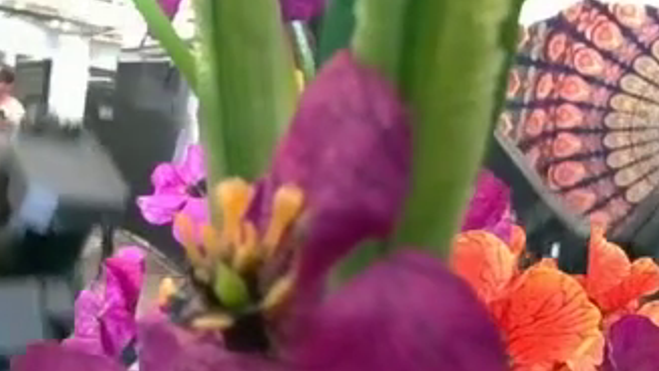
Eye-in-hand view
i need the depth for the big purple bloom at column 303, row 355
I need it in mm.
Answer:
67 mm, roughly.
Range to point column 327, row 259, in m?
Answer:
It's about 0.070 m away.
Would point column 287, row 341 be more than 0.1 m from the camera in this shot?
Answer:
No
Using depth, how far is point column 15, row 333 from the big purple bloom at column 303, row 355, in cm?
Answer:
Roughly 22.1 cm in a straight line.
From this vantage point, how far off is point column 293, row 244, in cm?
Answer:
7.2 cm, roughly.
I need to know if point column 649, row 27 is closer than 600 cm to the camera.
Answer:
Yes
